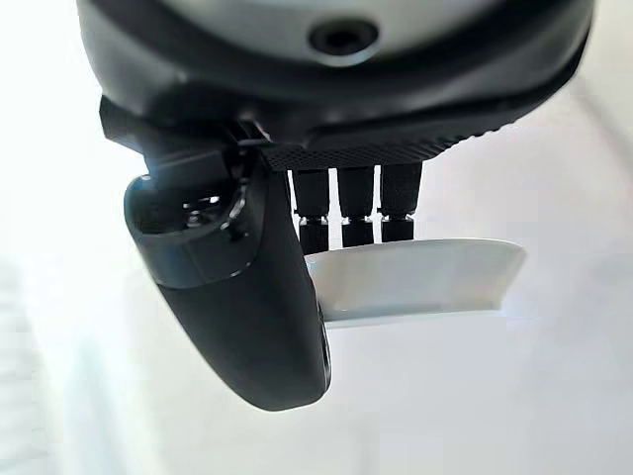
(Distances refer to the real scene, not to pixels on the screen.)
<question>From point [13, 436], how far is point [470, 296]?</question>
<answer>107.5 centimetres</answer>
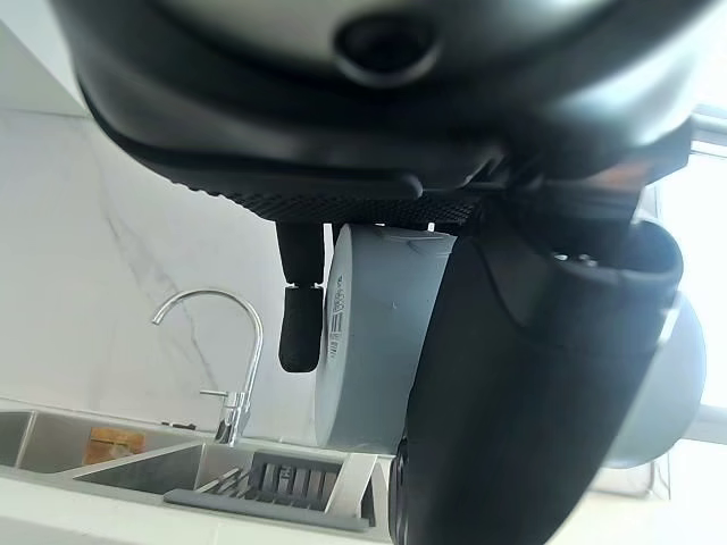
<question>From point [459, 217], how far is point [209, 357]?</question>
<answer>81.6 centimetres</answer>
